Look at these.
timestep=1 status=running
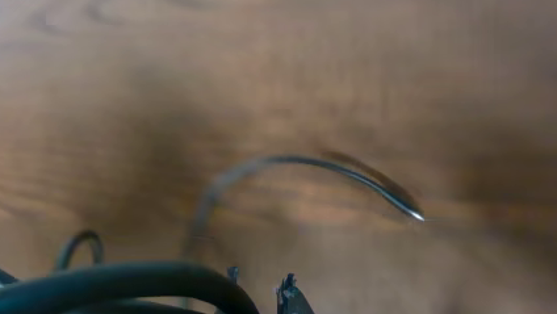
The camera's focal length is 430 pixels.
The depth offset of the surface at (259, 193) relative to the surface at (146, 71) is -3.6 inches.
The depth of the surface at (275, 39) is 15.0 inches.
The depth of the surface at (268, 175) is 13.0 inches.
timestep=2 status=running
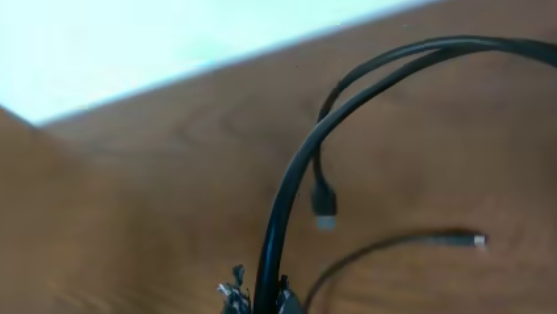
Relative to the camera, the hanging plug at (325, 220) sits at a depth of 15.0 inches.
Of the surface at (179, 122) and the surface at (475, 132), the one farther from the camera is the surface at (179, 122).
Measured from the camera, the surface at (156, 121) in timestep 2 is 24.5 inches away.
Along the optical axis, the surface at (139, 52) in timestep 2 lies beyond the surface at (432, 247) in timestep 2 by 11.8 inches.
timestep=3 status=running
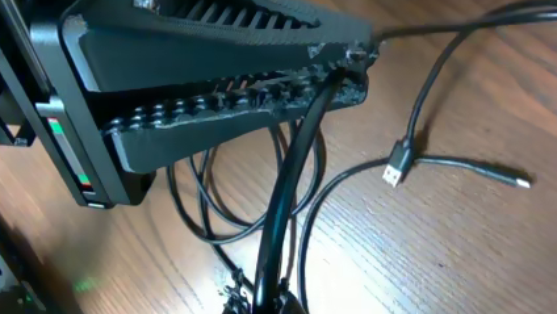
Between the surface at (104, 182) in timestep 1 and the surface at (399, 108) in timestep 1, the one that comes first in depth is the surface at (399, 108) in timestep 1.
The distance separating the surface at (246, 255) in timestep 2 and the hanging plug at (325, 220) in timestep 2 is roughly 3.4 inches.
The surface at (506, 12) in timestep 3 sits 11.3 inches from the camera.
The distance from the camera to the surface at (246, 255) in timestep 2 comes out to 16.1 inches.
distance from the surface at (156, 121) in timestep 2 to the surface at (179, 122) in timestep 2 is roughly 2.3 inches
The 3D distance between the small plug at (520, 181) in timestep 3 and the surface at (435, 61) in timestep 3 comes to 3.7 inches.
